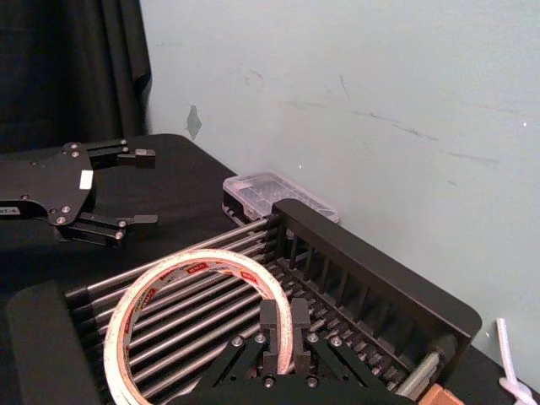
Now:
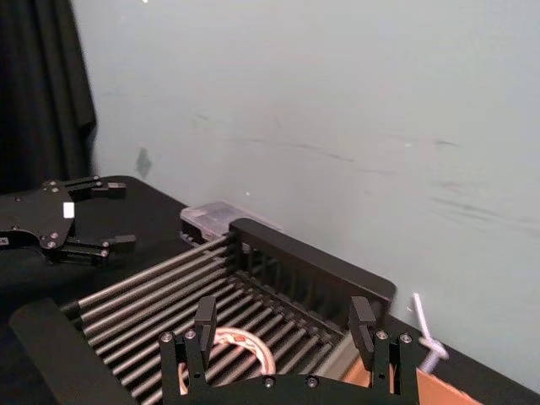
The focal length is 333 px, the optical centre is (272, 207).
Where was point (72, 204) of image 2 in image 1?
[91, 173]
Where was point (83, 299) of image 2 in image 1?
[94, 284]
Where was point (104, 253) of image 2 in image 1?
[118, 235]
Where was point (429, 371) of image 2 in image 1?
out of view
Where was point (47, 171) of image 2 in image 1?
[103, 125]
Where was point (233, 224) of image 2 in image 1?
[277, 206]
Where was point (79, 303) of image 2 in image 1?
[88, 288]
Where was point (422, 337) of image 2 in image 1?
[504, 377]
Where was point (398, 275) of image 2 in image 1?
[479, 292]
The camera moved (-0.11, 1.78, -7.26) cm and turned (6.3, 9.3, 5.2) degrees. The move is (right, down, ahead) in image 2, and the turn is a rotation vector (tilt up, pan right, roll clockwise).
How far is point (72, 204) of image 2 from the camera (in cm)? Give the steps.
Match in image 1: (91, 173)
Lens distortion: small
With the camera's turn undone = (91, 173) rotated by (-6.3, -9.3, -5.2) degrees = (13, 229)
Shift in x = 13 - 72 = -59 px
Pixels from centre = 13 - 272 = -259 px
Depth = (focal length * move right - pixels from centre * move ahead) / shift = (333 * (-0.11) - (-259) * (-7.26)) / (-59) = (-36.63 - 1880.34) / (-59) = -1916.97 / (-59) = 32.5 cm
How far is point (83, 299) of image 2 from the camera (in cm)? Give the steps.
Match in image 1: (94, 284)
Lens distortion: small
With the camera's turn undone = (94, 284) rotated by (-6.3, -9.3, -5.2) degrees = (20, 356)
Shift in x = 20 - 83 = -63 px
Pixels from centre = 20 - 272 = -252 px
Depth = (focal length * move right - pixels from centre * move ahead) / shift = (333 * (-0.11) - (-252) * (-7.26)) / (-63) = (-36.63 - 1829.52) / (-63) = -1866.15 / (-63) = 29.6 cm
